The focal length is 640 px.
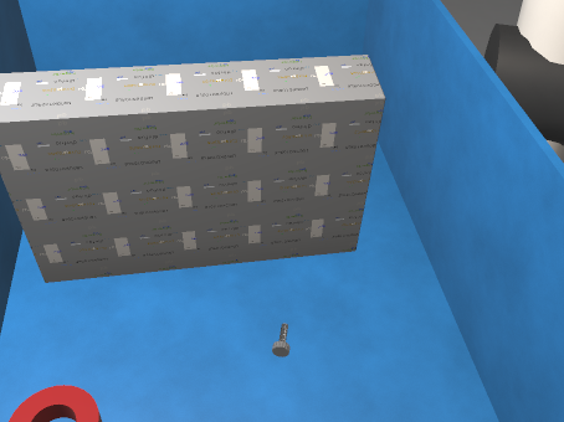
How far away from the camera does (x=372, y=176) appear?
27.73 inches

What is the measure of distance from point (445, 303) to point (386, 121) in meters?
0.229

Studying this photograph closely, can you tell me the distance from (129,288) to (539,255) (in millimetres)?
353

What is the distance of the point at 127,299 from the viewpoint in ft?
1.887

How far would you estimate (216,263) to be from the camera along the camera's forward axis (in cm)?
60.4

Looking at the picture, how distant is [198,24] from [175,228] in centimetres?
28.5

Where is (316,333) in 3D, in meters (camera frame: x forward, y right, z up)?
(0.552, 0.029, -0.105)

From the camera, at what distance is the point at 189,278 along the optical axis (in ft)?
1.948

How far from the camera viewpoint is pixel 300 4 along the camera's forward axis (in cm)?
72.7

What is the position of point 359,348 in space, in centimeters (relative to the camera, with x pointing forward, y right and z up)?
(54.2, 6.6, -11.6)

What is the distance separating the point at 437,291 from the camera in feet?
1.929

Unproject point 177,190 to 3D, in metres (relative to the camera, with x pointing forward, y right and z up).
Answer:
(0.521, -0.085, 0.017)

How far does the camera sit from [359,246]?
62.7 centimetres

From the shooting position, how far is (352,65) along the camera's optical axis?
1.653 feet

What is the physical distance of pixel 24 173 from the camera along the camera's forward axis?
0.483m

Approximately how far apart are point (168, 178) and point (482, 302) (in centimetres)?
26.8

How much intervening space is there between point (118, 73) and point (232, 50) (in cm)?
29.2
